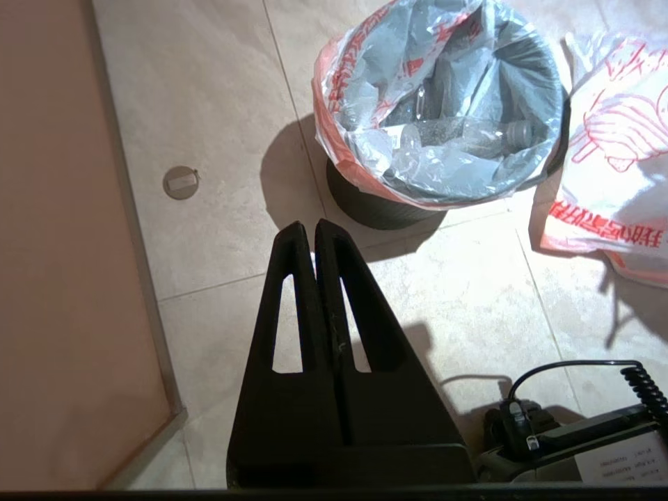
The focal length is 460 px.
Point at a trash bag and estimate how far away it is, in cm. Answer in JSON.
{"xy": [438, 91], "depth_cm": 57.9}
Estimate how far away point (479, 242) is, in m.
0.762
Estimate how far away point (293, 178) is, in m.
0.793
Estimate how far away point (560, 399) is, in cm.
71.9
